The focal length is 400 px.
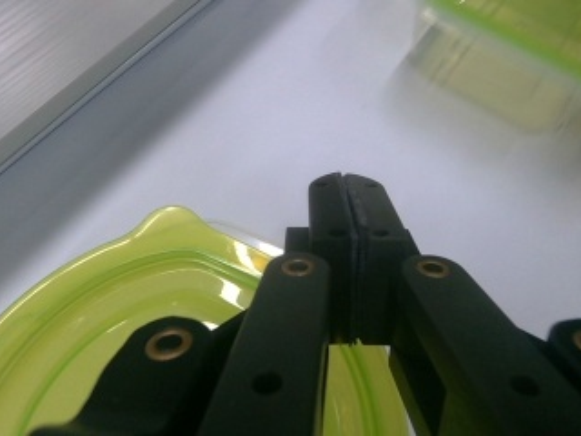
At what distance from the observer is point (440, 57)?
217 millimetres

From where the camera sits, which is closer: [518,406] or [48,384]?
[518,406]

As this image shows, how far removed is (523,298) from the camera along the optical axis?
0.16 m

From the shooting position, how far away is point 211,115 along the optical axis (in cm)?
19.8

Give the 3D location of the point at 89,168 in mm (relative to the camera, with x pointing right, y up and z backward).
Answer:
(-91, 23, -185)

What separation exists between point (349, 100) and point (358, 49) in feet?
0.12

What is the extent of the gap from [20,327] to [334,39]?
0.652 ft

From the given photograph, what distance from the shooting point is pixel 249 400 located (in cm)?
5.0

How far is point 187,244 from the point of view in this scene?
0.545 ft

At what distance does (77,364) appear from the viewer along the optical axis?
5.59 inches

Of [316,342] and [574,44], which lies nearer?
[316,342]

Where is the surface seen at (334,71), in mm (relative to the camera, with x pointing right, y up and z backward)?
(24, 79, -211)

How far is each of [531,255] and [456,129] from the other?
0.235ft

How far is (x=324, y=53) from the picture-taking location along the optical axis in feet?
0.71

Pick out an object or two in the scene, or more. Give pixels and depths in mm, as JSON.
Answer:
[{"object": "green lid", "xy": [68, 336], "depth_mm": 145}]

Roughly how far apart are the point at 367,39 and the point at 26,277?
204mm

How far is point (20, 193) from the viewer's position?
17.9 centimetres

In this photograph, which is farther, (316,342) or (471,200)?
(471,200)
